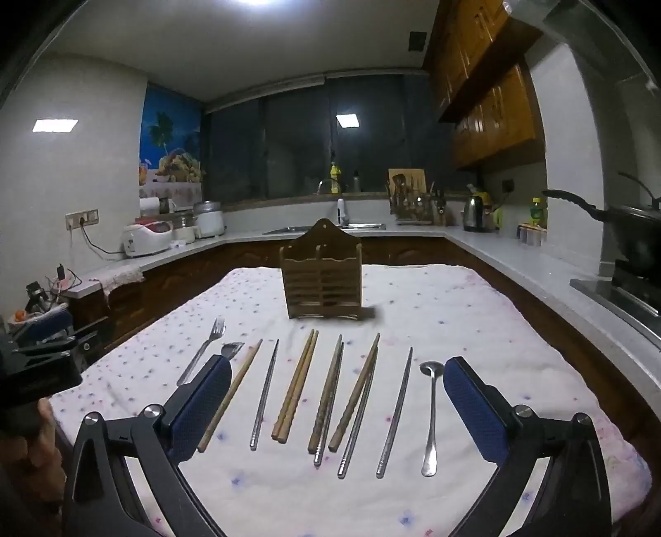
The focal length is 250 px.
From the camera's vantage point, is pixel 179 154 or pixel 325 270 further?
pixel 179 154

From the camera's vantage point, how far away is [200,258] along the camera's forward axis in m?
1.391

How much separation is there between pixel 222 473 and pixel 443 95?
2.180 m

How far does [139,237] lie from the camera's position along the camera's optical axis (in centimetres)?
115.1

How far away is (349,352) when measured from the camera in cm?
36.7

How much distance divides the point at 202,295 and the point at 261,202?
1.635 meters

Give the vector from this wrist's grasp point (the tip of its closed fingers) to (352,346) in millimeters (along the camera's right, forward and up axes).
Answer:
(25, 254, -61)

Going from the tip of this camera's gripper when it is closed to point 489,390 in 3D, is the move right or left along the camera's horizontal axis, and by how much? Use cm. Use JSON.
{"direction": "right", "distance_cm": 5.5}

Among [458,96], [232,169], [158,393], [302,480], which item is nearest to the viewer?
[302,480]

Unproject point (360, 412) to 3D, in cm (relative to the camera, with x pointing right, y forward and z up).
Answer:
(2.7, 24.8, -13.9)

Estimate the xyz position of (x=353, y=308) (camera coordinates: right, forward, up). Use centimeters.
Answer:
(3.5, 47.7, -4.8)

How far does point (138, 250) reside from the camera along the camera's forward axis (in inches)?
46.36

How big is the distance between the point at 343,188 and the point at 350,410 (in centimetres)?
200.0

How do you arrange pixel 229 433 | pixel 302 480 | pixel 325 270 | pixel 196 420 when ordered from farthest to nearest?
pixel 325 270 > pixel 229 433 > pixel 302 480 > pixel 196 420

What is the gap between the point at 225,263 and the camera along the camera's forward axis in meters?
1.642

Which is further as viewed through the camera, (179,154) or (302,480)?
(179,154)

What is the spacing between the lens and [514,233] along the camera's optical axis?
3.679ft

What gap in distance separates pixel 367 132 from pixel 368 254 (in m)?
1.196

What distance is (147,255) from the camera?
1.220 metres

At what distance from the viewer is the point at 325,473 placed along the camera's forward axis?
0.573 feet

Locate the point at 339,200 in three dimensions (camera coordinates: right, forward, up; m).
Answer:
(0.030, 1.845, 0.617)

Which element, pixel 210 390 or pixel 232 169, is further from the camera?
pixel 232 169

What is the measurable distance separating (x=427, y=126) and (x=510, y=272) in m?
1.835

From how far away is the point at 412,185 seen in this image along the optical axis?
5.573 feet

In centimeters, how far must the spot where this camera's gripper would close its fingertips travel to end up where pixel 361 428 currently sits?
14.9

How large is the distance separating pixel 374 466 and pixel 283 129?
8.130 ft

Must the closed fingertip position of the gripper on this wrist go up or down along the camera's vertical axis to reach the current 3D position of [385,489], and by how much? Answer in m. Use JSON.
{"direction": "down", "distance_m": 0.132}
